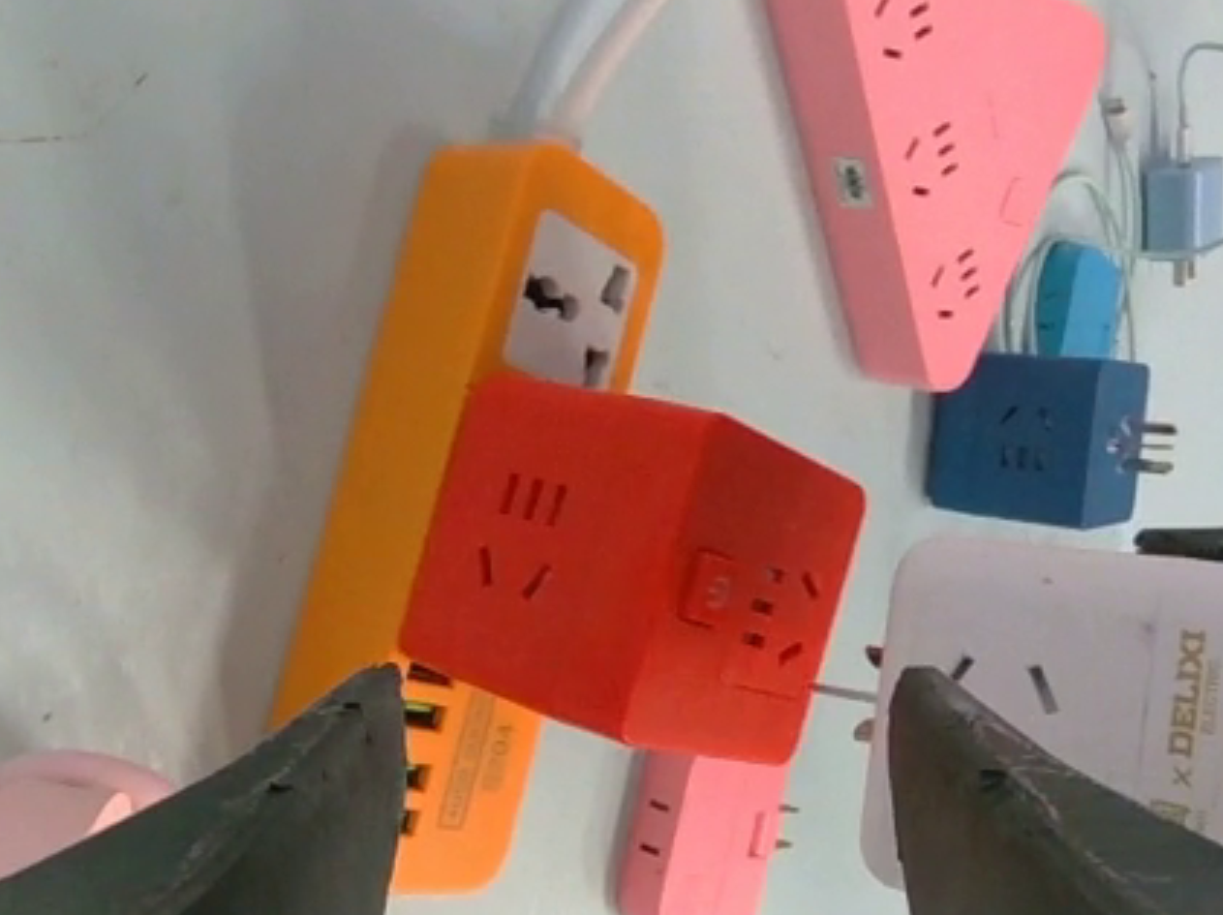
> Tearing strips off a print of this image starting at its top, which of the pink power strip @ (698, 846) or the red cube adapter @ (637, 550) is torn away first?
the red cube adapter
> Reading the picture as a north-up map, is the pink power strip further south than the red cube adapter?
yes
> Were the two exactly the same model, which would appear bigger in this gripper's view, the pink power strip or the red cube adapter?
the red cube adapter
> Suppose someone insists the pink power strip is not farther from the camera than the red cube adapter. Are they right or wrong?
wrong
